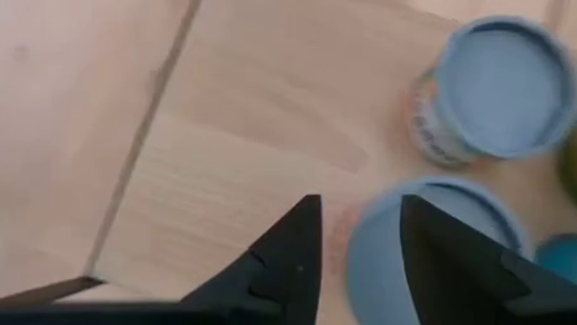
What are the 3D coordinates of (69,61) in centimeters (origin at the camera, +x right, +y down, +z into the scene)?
(-14.3, -6.6, 28.9)

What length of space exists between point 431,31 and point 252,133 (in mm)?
119

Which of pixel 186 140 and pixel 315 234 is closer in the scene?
pixel 315 234

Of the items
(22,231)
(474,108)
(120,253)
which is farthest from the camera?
(22,231)

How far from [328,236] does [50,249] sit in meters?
0.172

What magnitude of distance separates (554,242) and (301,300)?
0.203m

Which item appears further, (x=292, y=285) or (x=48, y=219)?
(x=48, y=219)

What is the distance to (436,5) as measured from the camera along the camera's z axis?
288 millimetres

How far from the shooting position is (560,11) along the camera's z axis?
0.937 ft

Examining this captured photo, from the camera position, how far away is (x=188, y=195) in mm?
230

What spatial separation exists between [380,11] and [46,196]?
23.3 centimetres

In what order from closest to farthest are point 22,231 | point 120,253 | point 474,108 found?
1. point 474,108
2. point 120,253
3. point 22,231

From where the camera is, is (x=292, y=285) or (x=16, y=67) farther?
(x=16, y=67)

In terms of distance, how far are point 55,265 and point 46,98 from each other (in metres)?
0.105

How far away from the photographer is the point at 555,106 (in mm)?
184

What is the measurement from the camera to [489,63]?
18.7 centimetres

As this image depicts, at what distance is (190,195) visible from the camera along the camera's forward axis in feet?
0.754

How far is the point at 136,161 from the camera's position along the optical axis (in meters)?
0.233

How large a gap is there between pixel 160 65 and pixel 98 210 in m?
0.100

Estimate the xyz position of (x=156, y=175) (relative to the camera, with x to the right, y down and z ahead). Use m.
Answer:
(-0.069, 0.007, 0.232)

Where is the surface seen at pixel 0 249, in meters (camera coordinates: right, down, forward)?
(-0.173, 0.052, 0.273)

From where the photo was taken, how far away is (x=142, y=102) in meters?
0.284

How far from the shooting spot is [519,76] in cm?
18.7
